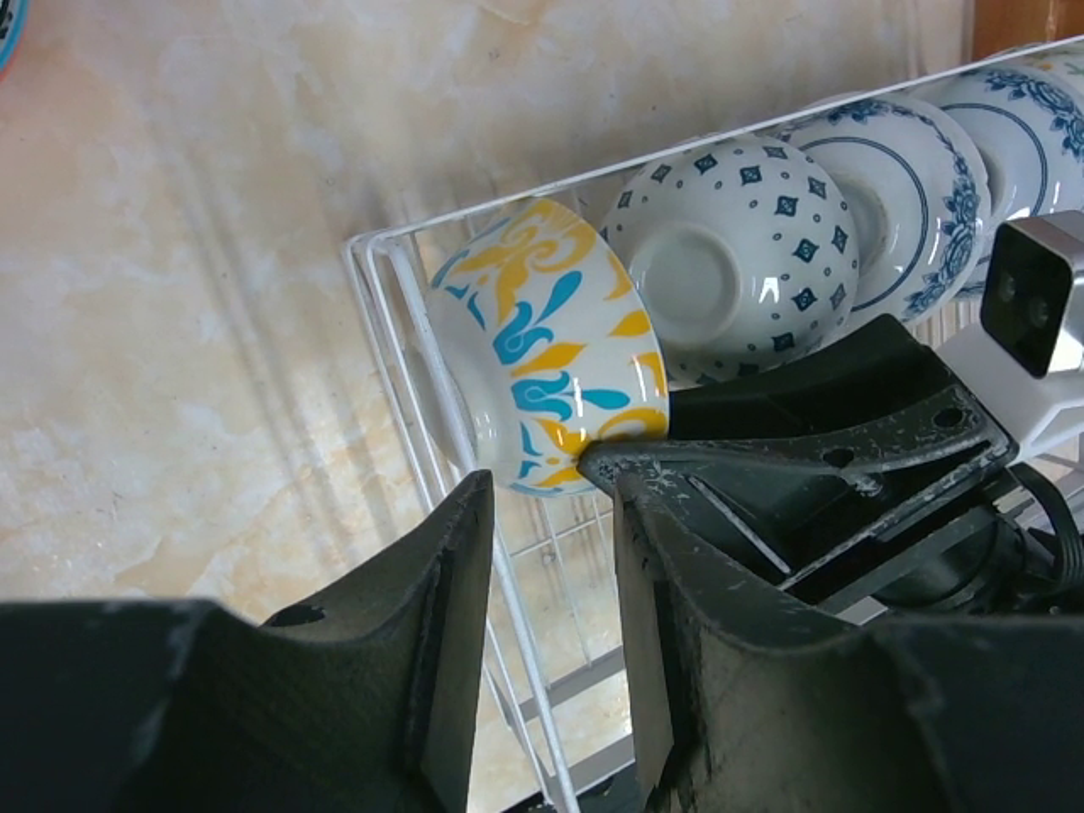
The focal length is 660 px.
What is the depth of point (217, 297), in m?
0.30
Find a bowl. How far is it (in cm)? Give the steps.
Location: (539, 322)
Endpoints: (505, 217), (582, 447)
Size in the image = √((582 − 505)² + (447 − 217)²) = 243 px
Physical size ≈ 8.2 cm
Depth = focal length × physical size ÷ size in the image = 660 × 8.2 ÷ 243 = 22.3 cm
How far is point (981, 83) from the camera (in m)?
0.30
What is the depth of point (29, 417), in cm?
27.9
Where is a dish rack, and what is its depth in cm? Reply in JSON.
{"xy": [536, 524], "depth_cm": 39.1}
